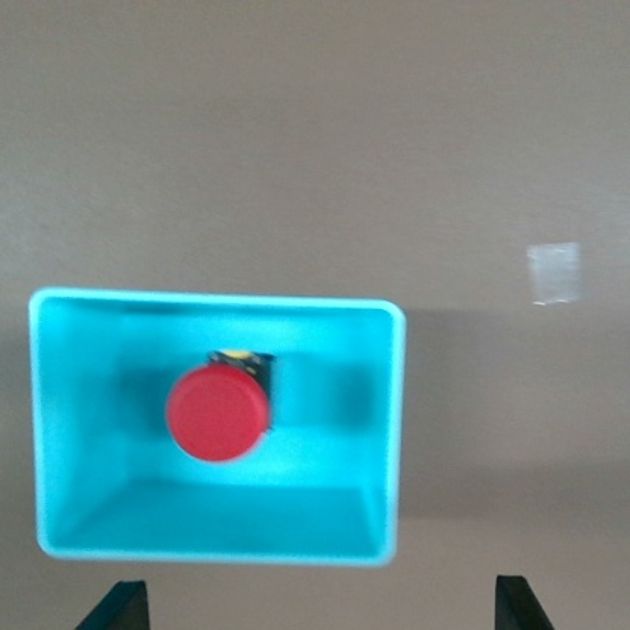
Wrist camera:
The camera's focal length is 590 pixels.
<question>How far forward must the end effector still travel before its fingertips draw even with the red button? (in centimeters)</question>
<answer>7.4 cm.</answer>
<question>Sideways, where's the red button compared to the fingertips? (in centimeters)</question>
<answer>Left 4.7 cm.</answer>
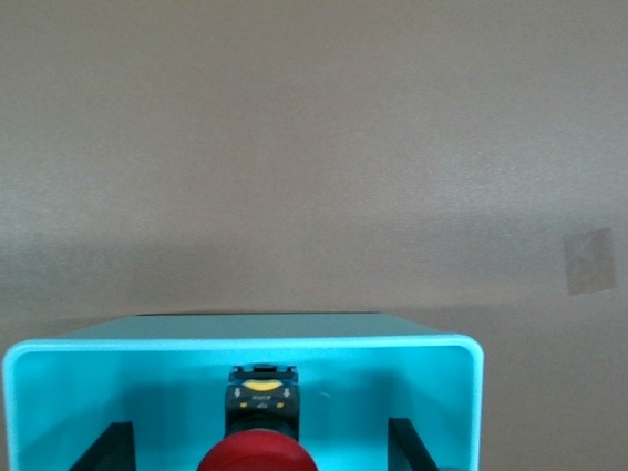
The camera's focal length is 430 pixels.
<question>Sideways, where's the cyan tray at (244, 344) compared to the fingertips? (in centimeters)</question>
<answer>Left 0.5 cm.</answer>
